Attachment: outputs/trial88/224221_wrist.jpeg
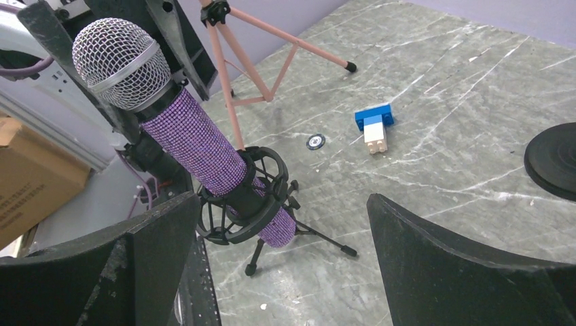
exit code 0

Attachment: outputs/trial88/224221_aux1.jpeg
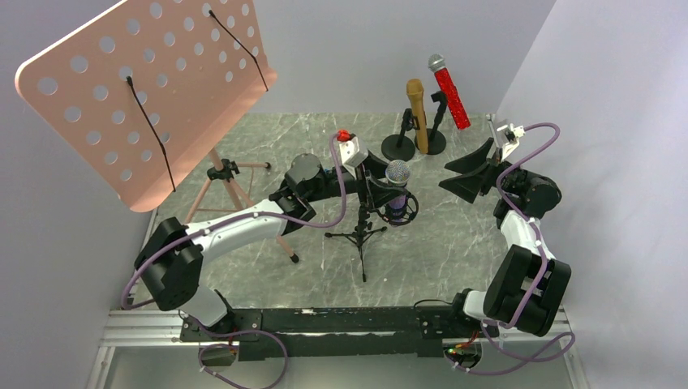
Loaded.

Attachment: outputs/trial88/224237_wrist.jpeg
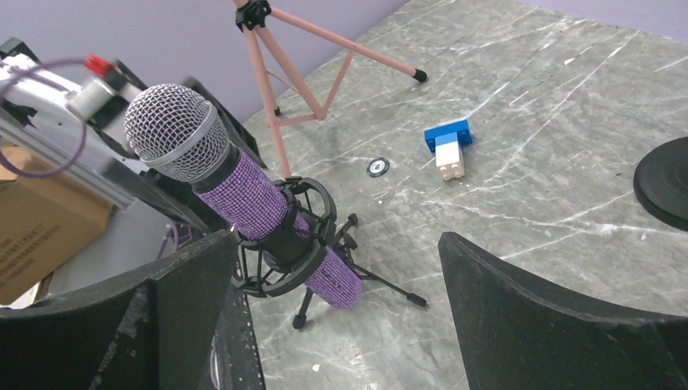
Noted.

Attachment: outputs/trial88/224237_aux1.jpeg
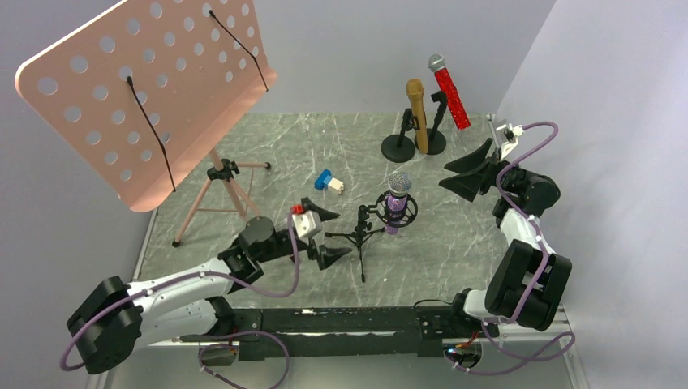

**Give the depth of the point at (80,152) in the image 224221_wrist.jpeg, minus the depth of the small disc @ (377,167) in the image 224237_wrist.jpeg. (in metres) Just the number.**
0.300

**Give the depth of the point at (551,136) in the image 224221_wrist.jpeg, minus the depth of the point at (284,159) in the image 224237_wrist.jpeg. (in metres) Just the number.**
-0.199

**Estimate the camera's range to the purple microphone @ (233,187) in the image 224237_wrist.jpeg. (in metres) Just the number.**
0.215

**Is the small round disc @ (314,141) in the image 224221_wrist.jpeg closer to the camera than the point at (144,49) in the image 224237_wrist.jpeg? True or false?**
true

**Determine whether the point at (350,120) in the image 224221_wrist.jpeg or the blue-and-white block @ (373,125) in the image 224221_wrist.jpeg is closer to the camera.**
blue-and-white block @ (373,125) in the image 224221_wrist.jpeg

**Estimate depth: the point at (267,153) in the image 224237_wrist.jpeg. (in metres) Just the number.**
0.783

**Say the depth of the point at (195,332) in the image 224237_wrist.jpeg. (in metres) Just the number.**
0.114

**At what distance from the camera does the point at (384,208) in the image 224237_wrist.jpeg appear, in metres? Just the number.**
0.533

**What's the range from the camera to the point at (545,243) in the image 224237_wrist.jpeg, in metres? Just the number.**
0.391

